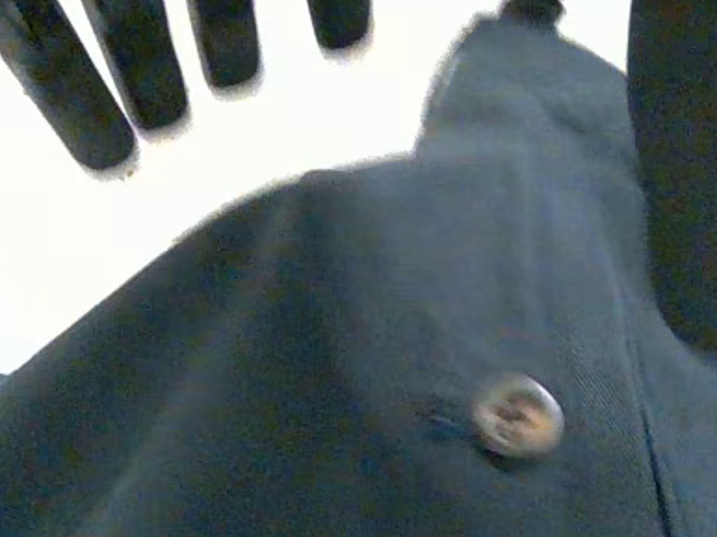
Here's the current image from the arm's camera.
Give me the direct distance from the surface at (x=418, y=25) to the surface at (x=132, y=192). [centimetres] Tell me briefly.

Straight-line distance, the surface at (x=418, y=25) to the surface at (x=132, y=192): 40.3 centimetres.

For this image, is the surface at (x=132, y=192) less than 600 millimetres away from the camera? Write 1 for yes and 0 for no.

0

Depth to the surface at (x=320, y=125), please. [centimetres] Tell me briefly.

Measured from the camera, the surface at (x=320, y=125) is 83.6 centimetres away.

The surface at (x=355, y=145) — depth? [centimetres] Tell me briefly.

The surface at (x=355, y=145) sits 87.0 centimetres from the camera.

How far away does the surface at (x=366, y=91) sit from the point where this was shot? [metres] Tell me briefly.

The distance from the camera to the surface at (x=366, y=91) is 0.865 metres.

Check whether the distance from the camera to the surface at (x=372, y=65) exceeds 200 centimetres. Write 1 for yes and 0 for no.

0

